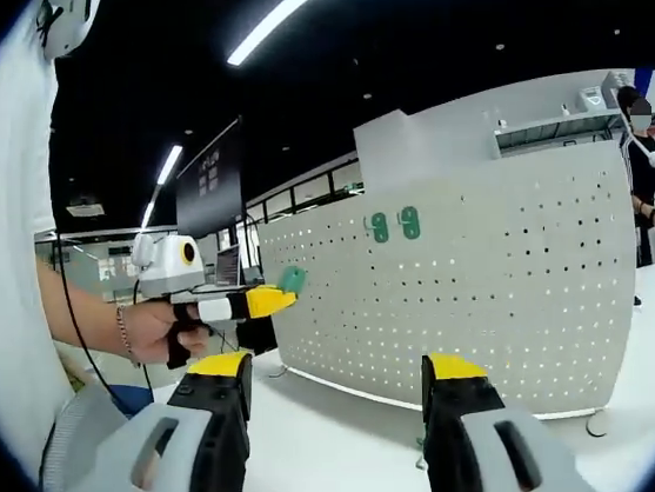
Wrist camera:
> Distance of point (305, 352) from the lens? A rough figure will do.
The depth is 0.53 meters.
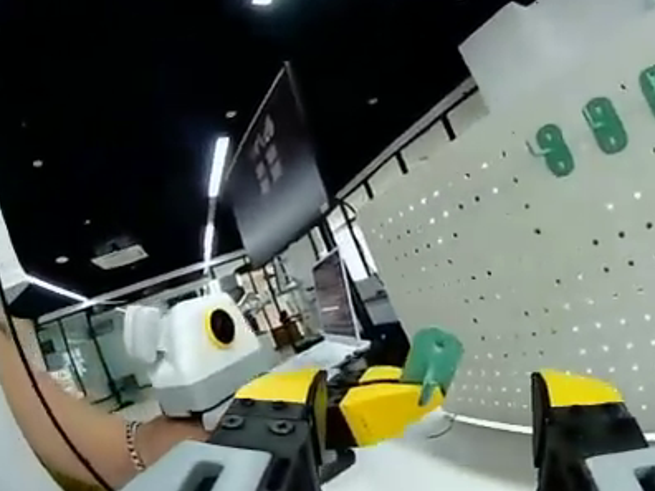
> Distance of point (138, 270) from the lens? A rough figure will do.
The depth is 5.99 meters.
